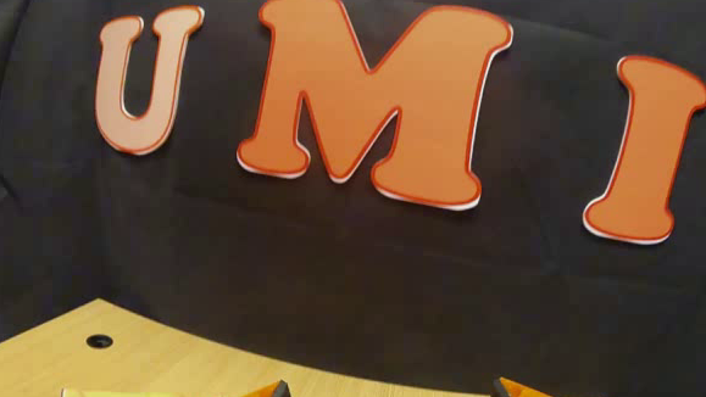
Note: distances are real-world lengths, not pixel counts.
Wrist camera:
The point at (178, 102) and the point at (623, 358) are 0.898m apart.
The point at (622, 308) and the point at (502, 236) are 0.257m apart.
The point at (96, 372) and the point at (245, 119) are 0.520m apart.
From the viewpoint of this photo, the point at (623, 358) is 0.502m away.
